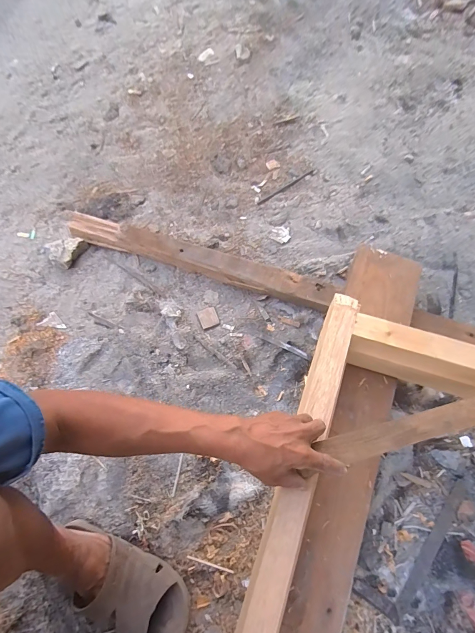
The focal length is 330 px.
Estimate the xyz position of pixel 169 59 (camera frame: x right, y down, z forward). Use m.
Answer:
(-0.186, -0.698, 1.146)

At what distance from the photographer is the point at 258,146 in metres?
1.04

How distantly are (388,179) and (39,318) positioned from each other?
3.095 ft

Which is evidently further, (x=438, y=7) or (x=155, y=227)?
(x=438, y=7)

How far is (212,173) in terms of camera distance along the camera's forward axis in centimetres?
98.9

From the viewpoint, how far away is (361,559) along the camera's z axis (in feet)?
1.66

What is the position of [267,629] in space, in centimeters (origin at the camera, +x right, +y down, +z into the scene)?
(3.8, 40.0, 33.9)

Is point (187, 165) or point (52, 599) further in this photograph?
point (187, 165)

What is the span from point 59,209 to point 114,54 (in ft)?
1.75

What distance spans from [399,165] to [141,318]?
815 mm

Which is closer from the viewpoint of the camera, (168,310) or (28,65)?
(168,310)

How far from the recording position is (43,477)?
59.3 cm

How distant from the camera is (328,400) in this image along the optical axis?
497mm

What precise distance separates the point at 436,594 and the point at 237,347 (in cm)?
61.8

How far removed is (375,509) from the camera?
21.59 inches

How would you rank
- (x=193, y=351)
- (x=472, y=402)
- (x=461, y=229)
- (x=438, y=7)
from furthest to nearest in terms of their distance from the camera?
(x=438, y=7) → (x=461, y=229) → (x=193, y=351) → (x=472, y=402)

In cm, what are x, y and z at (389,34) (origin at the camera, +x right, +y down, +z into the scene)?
(50.2, -86.9, 126.6)

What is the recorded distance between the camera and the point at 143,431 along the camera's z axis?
0.37 metres

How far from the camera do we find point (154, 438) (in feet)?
1.23

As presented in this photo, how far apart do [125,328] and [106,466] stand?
302 millimetres

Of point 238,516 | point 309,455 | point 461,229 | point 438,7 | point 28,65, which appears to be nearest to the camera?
point 309,455

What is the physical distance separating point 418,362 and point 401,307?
189mm

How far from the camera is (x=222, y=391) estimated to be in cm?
69.0
